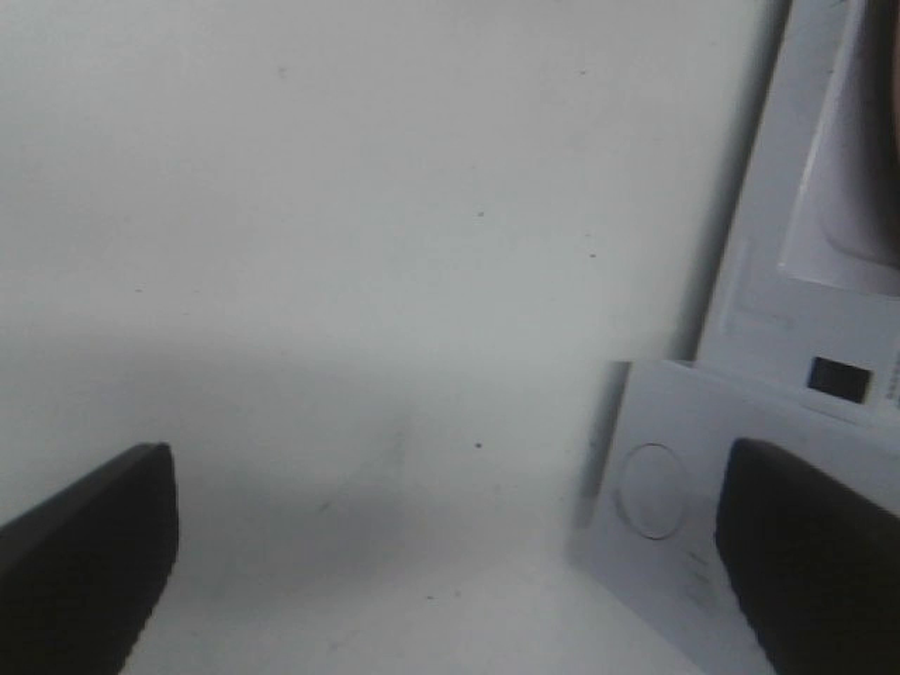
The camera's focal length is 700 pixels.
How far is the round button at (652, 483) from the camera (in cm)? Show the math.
Physical size ~ 3.6 cm
Edge pixels: (652, 445), (652, 539)
Size in pixels = 539 - 445 = 94 px
Distance = focal length * physical size / size in pixels = 700 * 3.6 / 94 = 26.8 cm
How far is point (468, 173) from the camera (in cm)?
26.5
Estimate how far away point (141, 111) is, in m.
0.215
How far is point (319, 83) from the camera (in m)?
0.236
